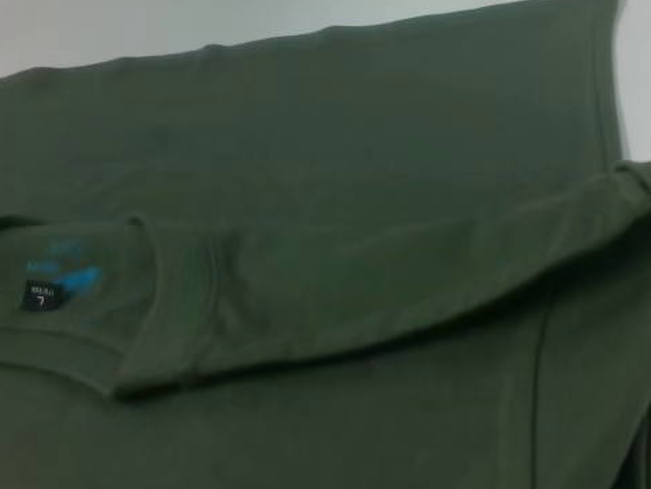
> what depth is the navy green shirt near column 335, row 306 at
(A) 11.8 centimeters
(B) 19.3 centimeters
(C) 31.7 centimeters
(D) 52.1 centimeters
(C)
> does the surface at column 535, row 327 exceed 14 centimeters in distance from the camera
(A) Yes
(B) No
(A)
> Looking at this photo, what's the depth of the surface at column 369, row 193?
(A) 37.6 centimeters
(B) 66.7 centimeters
(A)
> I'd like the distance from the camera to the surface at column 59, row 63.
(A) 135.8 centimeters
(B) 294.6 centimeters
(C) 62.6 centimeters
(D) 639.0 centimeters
(C)
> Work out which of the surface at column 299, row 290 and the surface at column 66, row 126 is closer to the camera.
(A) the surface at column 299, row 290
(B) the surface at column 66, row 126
(A)
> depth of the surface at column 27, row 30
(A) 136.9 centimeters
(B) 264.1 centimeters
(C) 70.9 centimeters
(C)
